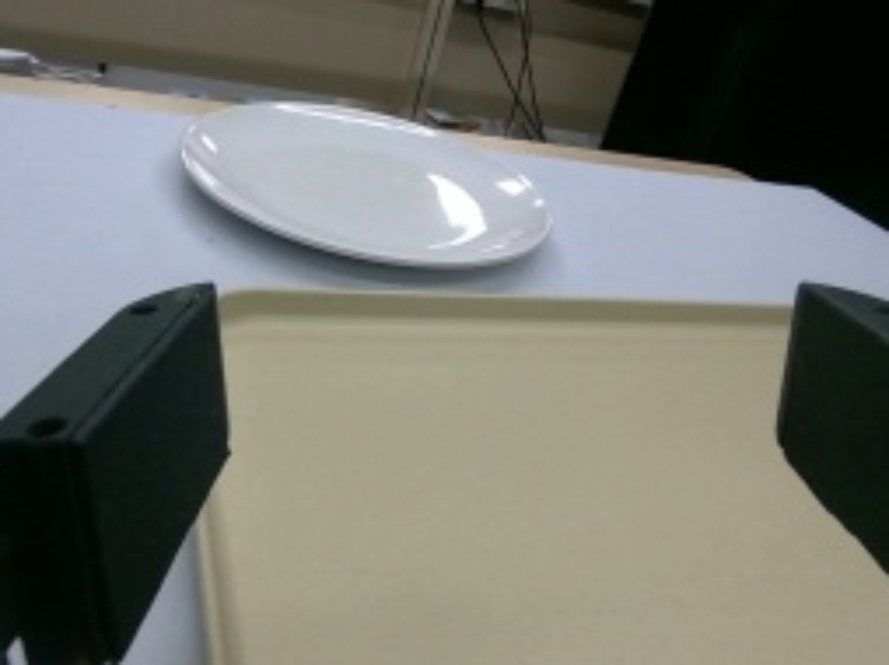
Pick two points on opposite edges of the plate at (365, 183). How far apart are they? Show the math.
Physical span ≈ 19.8 cm
Opposite edges: (183, 139), (546, 230)
Apparent span = √((546 − 183)² + (230 − 139)²) = 374 px
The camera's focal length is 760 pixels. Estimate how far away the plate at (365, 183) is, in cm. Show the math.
Depth = focal length × physical span ÷ apparent span = 760 × 19.8 ÷ 374 = 40.2 cm
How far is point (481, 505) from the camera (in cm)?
23.9
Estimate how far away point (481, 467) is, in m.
0.255
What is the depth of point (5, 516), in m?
0.064
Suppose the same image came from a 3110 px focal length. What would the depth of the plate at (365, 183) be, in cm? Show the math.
Depth = focal length × physical span ÷ apparent span = 3110 × 19.8 ÷ 374 = 164.6 cm
